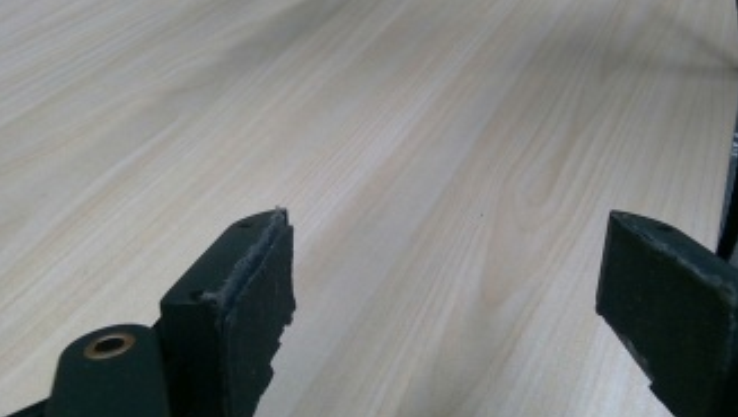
1. Less than 9 cm between the lens and the point at [229, 188]?
nope
2. Is the point at [427, 138] further away from the camera than the point at [233, 291]?
yep
3. For this image, is the camera closer to the point at [427, 32] or not, when compared with the point at [247, 280]?
nope
4. Distance from the point at [229, 188] to the point at [233, 291]?
About 13.8 cm, straight-line.
5. How far from the camera would you say the point at [14, 91] is?
Its depth is about 24.4 cm.
